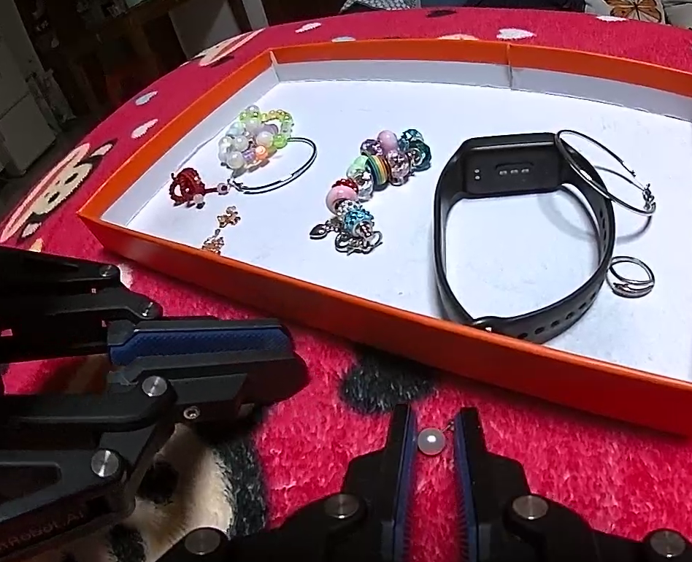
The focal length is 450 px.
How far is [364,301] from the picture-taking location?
0.121m

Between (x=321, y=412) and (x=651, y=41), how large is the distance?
1.189 feet

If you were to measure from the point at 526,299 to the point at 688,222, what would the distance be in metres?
0.081

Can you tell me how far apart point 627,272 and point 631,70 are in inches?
5.23

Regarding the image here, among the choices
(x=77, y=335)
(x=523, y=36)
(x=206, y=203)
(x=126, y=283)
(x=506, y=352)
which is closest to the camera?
(x=506, y=352)

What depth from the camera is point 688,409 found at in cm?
8.3

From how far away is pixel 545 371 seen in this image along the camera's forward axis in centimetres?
10.2

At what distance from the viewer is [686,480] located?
0.087 m

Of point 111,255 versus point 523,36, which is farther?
point 523,36

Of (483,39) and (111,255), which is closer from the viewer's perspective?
(111,255)

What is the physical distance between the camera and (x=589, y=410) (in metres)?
0.107

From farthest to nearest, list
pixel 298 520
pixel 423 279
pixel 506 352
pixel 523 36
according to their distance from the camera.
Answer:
pixel 523 36, pixel 423 279, pixel 506 352, pixel 298 520

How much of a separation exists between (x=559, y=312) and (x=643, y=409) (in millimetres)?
38

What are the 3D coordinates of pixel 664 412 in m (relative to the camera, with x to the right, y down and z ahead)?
(0.079, 0.034, 0.089)

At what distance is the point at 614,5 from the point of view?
107.8cm

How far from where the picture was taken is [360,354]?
14.7 centimetres

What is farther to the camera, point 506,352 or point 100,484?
point 506,352

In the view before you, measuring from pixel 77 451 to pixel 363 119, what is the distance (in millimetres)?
223

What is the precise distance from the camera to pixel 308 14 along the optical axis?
226.0 centimetres

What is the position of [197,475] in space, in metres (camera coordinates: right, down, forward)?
(-0.051, 0.062, 0.132)

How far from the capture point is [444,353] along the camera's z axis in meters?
0.121

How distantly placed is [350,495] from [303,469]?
4.7 cm

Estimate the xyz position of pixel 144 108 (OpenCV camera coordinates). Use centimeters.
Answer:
(-23.6, -19.3, 44.7)
